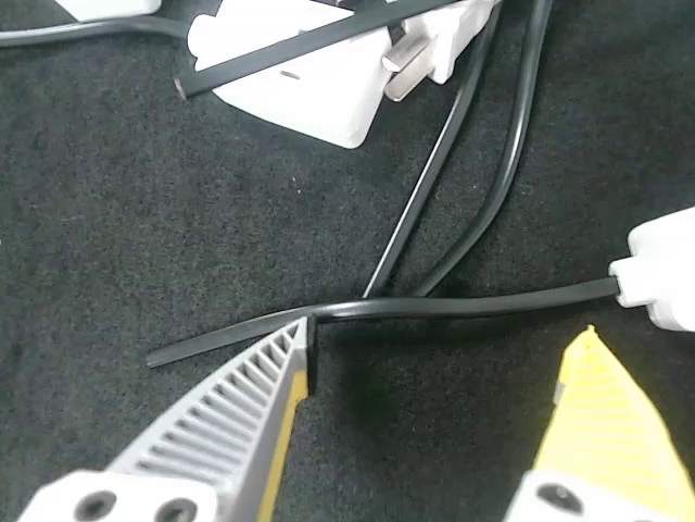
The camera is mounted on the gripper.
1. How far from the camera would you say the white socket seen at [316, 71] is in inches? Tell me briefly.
Around 5.0in.
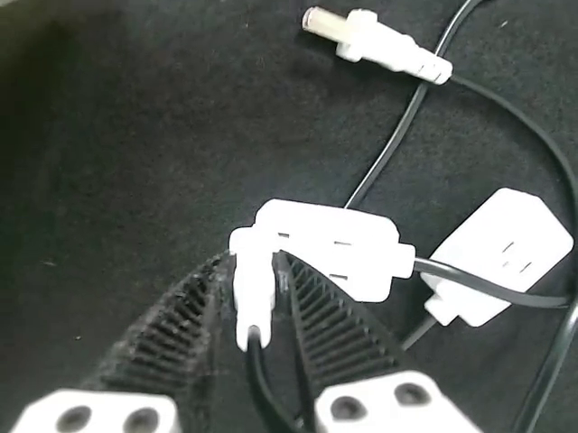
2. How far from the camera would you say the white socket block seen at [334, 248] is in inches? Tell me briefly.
Around 5.4in.
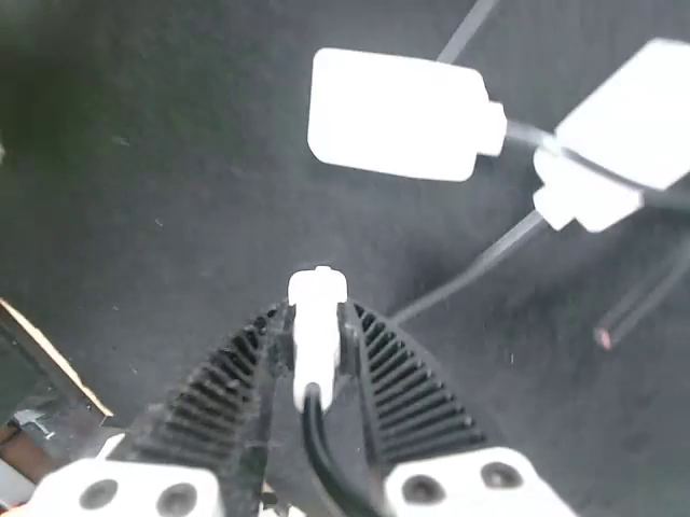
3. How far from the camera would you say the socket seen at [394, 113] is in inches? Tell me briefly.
Around 6.1in.
